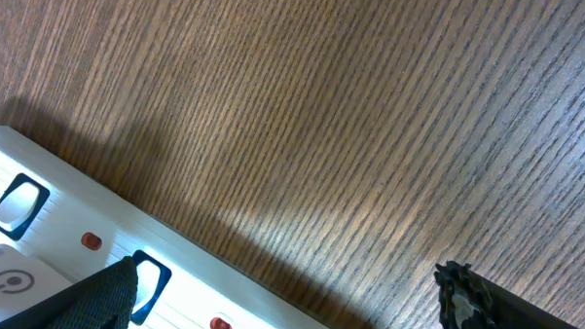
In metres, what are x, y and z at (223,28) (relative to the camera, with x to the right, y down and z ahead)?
(-0.025, -0.049, 0.114)

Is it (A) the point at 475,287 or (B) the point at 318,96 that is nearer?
(A) the point at 475,287

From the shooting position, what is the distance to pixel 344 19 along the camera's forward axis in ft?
0.35

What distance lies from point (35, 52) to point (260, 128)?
0.10 metres

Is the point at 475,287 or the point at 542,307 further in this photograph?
the point at 542,307

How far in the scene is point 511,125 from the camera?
0.10m

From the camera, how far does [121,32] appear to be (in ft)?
0.40

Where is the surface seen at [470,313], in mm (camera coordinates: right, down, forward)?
(46, 38, 81)

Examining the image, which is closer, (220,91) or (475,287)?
(475,287)

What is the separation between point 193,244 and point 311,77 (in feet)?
0.26

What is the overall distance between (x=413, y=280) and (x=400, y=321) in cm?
1.6

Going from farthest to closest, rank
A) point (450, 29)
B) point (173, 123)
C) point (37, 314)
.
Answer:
point (173, 123)
point (450, 29)
point (37, 314)

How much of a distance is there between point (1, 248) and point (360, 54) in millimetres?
128

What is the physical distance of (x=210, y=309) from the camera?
0.11m

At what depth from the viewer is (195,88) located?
0.12 metres

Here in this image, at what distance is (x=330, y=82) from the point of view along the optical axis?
109 millimetres

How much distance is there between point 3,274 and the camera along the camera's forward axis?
0.09 metres

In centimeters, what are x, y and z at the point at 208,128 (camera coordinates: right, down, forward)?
(-3.2, -1.3, 11.9)

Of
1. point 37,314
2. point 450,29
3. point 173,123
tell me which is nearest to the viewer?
point 37,314

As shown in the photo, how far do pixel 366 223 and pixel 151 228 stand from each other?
0.262 feet

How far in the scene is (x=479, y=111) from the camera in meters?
0.10

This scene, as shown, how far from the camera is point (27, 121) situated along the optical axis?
13.4cm

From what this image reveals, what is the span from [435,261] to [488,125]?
0.159 feet
